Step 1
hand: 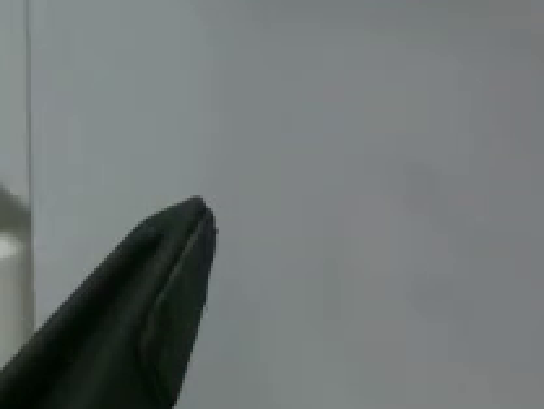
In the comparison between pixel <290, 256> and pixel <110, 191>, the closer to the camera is pixel <290, 256>.
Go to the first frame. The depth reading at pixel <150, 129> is 14 inches.
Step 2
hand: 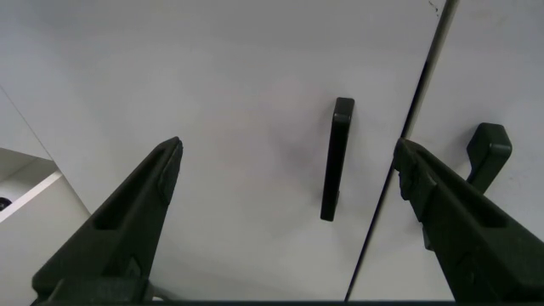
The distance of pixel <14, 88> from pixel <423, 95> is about 15 inches.
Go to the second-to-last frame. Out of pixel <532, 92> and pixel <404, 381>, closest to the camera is pixel <532, 92>.
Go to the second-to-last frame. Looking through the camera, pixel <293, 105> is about 12 inches away.
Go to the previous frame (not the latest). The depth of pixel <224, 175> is 13 inches.
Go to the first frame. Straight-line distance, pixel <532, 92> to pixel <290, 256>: 5 inches.
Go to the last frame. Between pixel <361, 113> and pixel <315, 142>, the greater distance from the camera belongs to pixel <315, 142>.
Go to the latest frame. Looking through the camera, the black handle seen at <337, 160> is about 7 inches away.
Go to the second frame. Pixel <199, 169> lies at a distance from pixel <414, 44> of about 8 inches.
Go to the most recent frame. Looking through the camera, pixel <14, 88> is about 11 inches away.
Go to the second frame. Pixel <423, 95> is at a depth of 6 inches.
